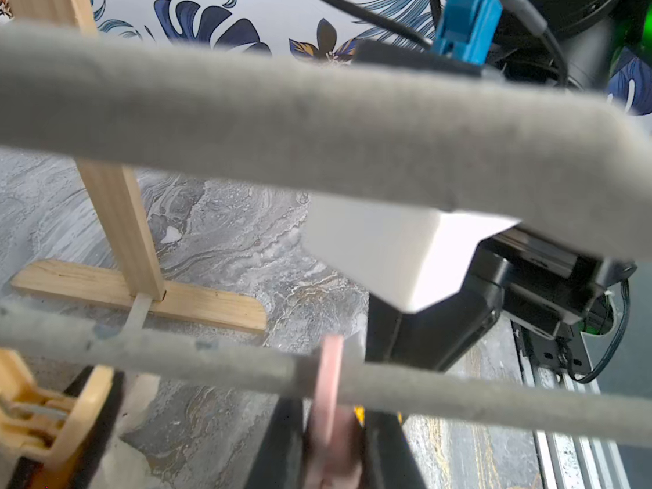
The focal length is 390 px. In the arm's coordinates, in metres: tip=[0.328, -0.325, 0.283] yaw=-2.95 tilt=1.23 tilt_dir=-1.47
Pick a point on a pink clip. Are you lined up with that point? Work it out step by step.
Pink clip: pixel (331, 482)
Where the gripper would land if lowered vertically: (338, 414)
Gap right in the picture ~ -0.003 m
Gap up in the picture ~ -0.014 m
Picture right, in the arm's axes = (cos(yaw), sin(yaw)) = (cos(-2.95), sin(-2.95)) = (-0.982, -0.190)
Picture up, in the arm's axes = (-sin(yaw), cos(yaw)) = (0.190, -0.982)
Move = gap right * picture right + gap up * picture up = -0.003 * (-0.982, -0.190) + (-0.014) * (0.190, -0.982) = (0.000, 0.014) m
Goal = tip + move = (0.328, -0.325) + (0.000, 0.014) = (0.328, -0.311) m
Length of the move = sqrt(0.000**2 + 0.014**2) = 0.014 m
Lined up (within 0.02 m)? 0.014 < 0.02, so yes
